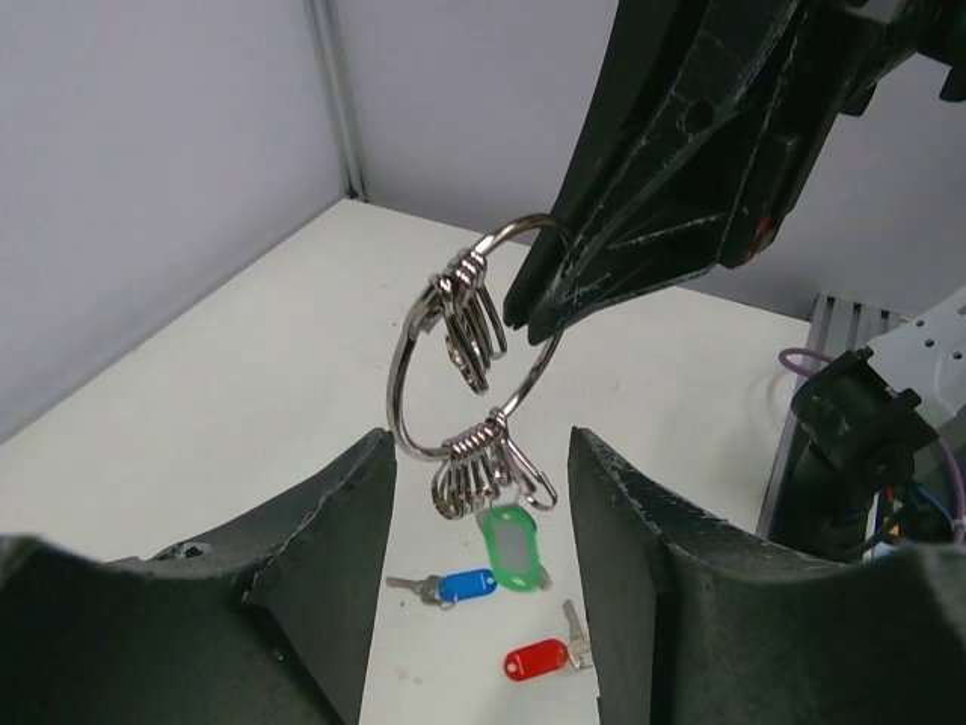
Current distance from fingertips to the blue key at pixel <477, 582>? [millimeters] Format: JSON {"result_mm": 365}
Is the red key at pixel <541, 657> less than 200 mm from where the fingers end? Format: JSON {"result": false}
